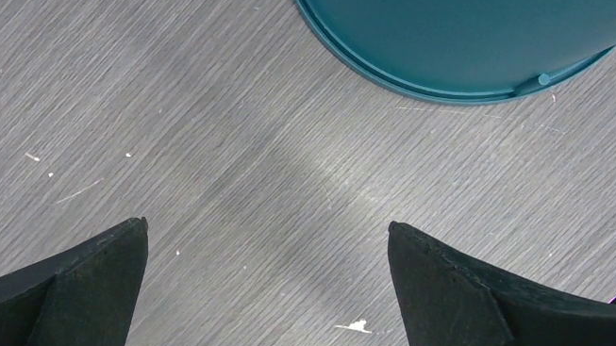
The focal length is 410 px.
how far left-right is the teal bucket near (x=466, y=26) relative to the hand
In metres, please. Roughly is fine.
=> 0.09 metres to the right.
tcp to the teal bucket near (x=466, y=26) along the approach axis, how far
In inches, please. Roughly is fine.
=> 3 inches.
